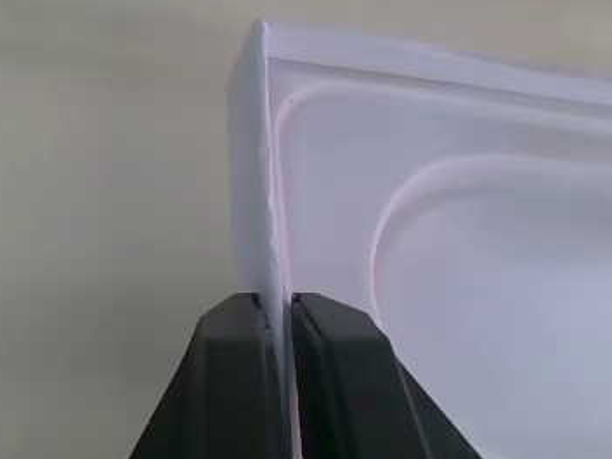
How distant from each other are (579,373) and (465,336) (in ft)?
0.07

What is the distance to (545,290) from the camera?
127 mm

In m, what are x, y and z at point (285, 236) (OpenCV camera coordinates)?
(-0.003, 0.001, 0.107)

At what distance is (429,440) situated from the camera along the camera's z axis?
6.7 centimetres

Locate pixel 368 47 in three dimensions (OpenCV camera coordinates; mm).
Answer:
(10, -31, 123)

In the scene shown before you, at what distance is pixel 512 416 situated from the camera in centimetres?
11.4

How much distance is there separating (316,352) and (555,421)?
60 millimetres

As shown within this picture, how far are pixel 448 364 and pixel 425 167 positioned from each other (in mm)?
34

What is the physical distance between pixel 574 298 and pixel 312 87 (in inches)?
2.36

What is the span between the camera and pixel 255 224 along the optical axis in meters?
0.10

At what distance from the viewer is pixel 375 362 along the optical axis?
7.4 centimetres

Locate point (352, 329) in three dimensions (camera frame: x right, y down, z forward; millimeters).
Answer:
(5, 12, 80)

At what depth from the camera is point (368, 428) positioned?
6.5 cm

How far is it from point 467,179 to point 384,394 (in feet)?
0.22

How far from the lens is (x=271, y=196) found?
9.7cm

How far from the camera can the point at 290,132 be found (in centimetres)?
11.5

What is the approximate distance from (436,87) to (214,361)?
0.250ft

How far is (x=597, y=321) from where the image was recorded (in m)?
0.13
